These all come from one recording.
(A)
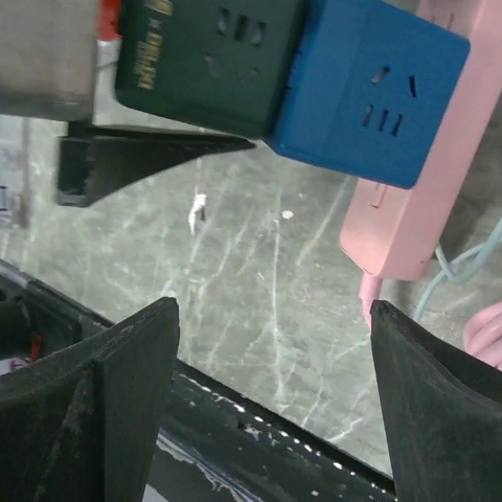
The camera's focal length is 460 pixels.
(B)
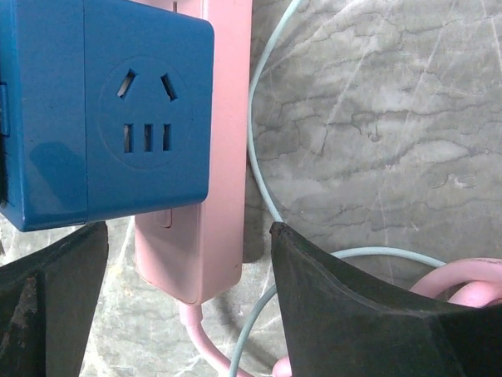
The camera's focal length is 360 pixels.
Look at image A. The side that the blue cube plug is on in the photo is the right.
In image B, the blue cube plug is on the left.
